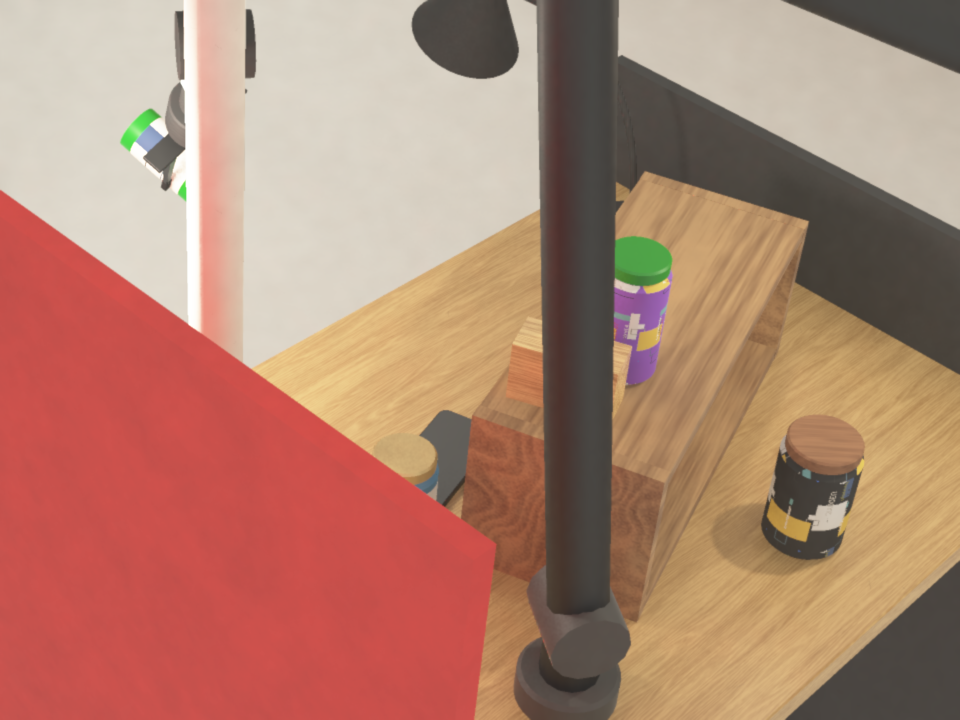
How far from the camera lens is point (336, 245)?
3424 mm

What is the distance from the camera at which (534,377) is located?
1.747 meters

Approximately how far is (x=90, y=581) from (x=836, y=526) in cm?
76.5

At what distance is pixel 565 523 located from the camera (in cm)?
155.5

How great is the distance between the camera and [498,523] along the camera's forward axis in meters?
1.813

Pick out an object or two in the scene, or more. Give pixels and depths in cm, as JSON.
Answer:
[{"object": "jar", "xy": [813, 487], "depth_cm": 183.1}]

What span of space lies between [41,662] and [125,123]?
7.225ft

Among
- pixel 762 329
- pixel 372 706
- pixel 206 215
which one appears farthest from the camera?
pixel 762 329

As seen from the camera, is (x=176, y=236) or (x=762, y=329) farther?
(x=176, y=236)

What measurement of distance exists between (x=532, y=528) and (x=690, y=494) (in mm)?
217

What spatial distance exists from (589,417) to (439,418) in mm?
547

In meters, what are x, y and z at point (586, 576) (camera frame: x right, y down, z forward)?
(0.090, 0.183, 1.594)

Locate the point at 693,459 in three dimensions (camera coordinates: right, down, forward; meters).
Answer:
(0.224, 0.104, 1.978)

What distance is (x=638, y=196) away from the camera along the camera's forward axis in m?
2.058

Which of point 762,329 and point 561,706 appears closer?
point 561,706

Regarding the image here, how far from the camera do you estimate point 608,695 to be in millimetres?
1691

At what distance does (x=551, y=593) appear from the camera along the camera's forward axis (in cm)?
162.6

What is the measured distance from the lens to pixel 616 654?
165.1 cm
